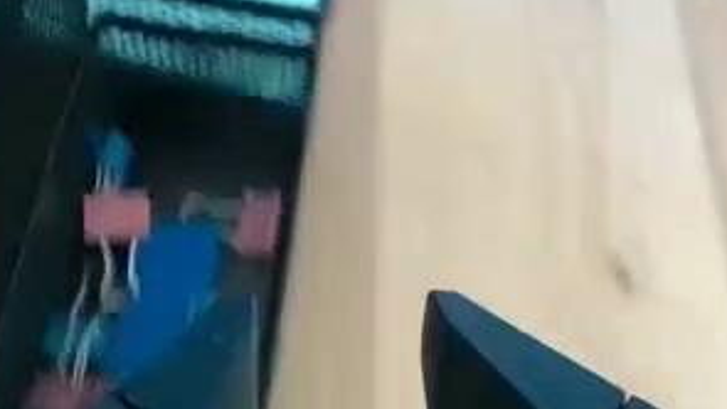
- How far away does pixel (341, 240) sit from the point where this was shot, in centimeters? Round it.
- About 20 centimeters
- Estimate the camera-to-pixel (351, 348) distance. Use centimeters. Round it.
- About 19 centimeters
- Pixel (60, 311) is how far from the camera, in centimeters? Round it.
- About 18 centimeters
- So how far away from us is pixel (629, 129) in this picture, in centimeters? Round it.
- About 24 centimeters
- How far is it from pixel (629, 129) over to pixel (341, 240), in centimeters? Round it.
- About 9 centimeters
